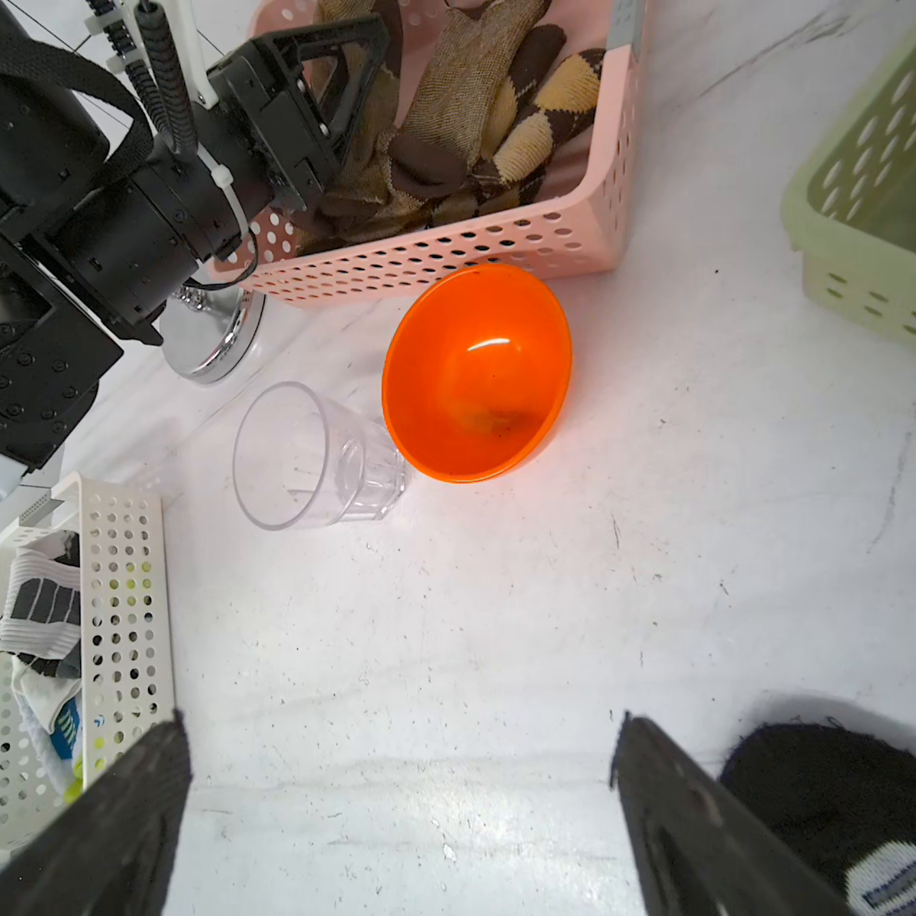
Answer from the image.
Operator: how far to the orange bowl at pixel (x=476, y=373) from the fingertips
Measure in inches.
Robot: about 9.8 inches
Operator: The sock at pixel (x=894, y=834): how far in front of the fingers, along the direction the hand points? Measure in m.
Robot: about 0.052 meters
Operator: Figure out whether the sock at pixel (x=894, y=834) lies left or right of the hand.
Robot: right
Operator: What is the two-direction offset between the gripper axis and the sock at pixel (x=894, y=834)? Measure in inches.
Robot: right by 7.3 inches / down by 4.5 inches
